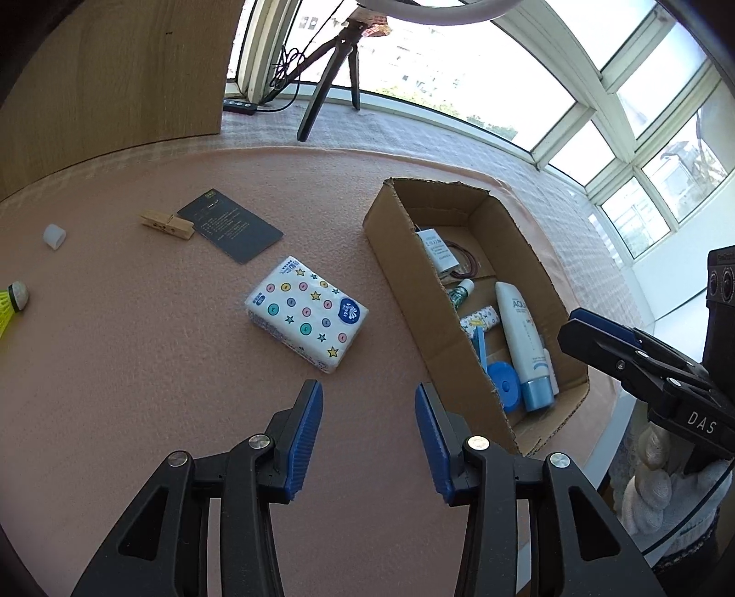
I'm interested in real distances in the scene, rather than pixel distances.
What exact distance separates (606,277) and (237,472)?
926mm

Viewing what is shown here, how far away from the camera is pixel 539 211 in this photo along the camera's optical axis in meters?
0.548

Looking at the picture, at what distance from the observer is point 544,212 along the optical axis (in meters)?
0.562

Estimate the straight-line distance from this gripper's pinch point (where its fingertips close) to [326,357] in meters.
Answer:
0.059

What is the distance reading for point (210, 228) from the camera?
216mm

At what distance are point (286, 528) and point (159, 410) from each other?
0.116m

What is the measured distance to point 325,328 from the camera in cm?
18.8

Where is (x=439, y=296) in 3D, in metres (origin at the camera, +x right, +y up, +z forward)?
(0.051, 0.012, 0.199)

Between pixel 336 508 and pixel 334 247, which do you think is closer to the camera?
pixel 336 508

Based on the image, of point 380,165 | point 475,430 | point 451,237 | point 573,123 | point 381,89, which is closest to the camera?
point 475,430

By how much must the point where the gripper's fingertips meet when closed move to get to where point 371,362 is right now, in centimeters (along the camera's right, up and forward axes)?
(0.2, -0.4, 9.1)

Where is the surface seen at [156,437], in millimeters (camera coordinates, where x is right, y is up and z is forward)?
(-141, -83, 135)

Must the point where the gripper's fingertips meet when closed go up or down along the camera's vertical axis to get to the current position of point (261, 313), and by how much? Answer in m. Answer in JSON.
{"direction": "up", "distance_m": 0.035}

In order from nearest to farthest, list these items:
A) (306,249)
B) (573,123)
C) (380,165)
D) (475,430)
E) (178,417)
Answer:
(178,417) → (475,430) → (306,249) → (380,165) → (573,123)

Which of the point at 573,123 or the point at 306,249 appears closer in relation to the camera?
the point at 306,249

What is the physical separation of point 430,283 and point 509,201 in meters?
0.402

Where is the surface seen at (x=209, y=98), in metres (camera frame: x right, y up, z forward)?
(-0.196, 0.263, 0.229)

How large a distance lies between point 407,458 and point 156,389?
19.1cm

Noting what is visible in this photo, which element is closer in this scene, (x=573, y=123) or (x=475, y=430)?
(x=475, y=430)

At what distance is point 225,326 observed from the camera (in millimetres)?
188

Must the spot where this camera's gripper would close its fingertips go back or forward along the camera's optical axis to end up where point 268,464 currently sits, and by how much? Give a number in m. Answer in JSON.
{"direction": "back", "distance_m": 0.061}

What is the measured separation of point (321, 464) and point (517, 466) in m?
0.143

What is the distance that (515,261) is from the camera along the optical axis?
1.001 ft

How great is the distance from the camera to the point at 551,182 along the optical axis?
78.3cm

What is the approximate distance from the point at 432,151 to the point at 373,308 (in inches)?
14.82

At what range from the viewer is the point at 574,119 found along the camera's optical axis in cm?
56.5

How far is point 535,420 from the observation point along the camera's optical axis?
230mm
